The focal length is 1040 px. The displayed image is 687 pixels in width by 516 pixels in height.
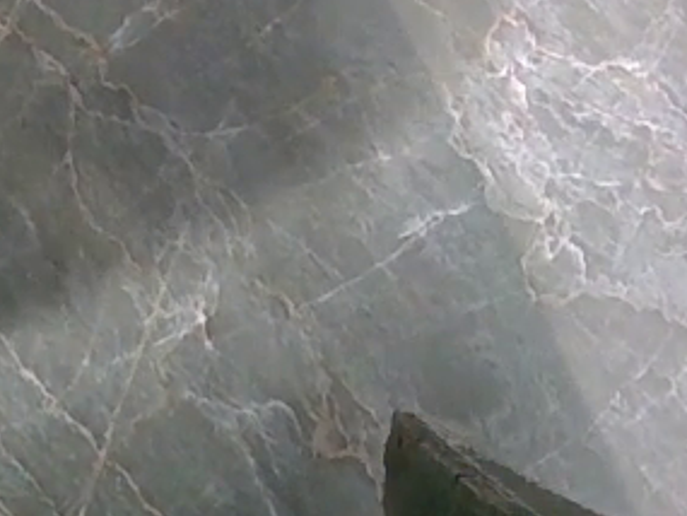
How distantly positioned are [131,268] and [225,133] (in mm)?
26

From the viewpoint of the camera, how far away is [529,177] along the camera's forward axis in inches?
6.89

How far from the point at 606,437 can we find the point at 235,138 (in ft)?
0.246

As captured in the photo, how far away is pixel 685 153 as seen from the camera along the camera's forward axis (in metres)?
0.182

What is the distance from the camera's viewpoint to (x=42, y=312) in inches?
6.08

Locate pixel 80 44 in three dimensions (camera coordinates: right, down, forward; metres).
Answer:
(-0.041, -0.033, 0.160)

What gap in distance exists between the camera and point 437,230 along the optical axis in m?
0.171

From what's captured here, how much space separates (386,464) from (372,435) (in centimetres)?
1.1

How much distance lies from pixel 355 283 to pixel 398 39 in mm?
39

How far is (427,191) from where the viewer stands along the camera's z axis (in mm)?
171

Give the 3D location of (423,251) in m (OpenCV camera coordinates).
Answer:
(0.011, -0.001, 0.170)

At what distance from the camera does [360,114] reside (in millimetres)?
169

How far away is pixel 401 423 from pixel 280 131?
0.161ft

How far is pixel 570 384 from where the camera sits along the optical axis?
0.174 metres

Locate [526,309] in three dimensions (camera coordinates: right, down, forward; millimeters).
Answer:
(28, 8, 173)

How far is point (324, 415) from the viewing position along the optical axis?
164 millimetres

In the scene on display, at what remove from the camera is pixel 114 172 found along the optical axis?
0.522 ft

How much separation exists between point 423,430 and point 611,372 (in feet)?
0.155
